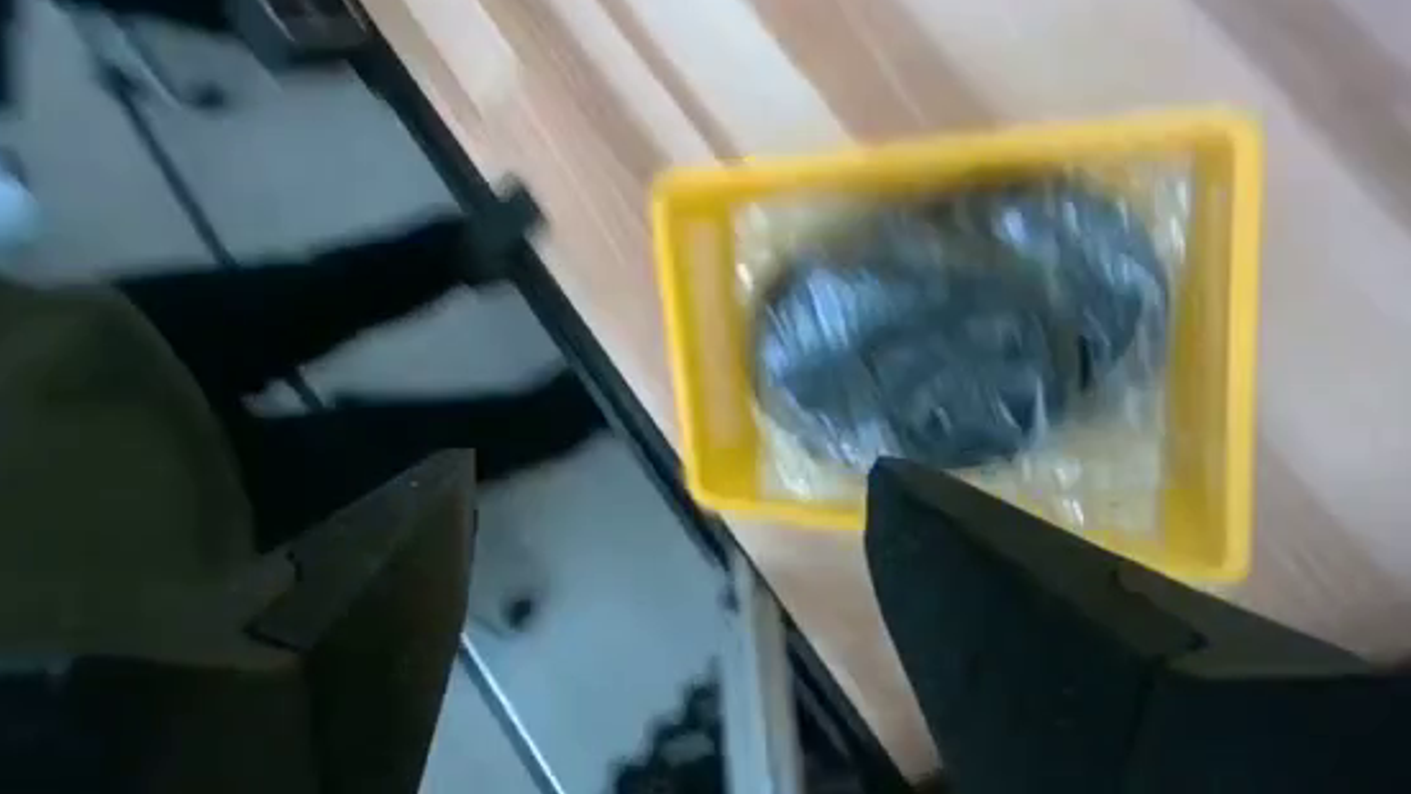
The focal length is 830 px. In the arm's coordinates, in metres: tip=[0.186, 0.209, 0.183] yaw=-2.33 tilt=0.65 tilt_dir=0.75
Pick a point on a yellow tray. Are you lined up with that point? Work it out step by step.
Yellow tray: at (1197, 549)
Going straight down, the gripper lands at: (975, 267)
Error right in the image: about 0.062 m
Error up in the image: about -0.061 m
Image right, in the arm's axes = (cos(yaw), sin(yaw)) = (cos(-2.33), sin(-2.33)) = (-0.688, -0.725)
Image up, in the arm's axes = (-sin(yaw), cos(yaw)) = (0.725, -0.688)
Move = error right * image right + error up * image up = 0.062 * (-0.688, -0.725) + (-0.061) * (0.725, -0.688) = (-0.087, -0.003) m
Goal = tip + move = (0.186, 0.209) + (-0.087, -0.003) = (0.099, 0.206) m
Length of the move = sqrt((-0.087)^2 + (-0.003)^2) = 0.087 m
Lined up (within 0.02 m)? 0.087 >= 0.02, so no
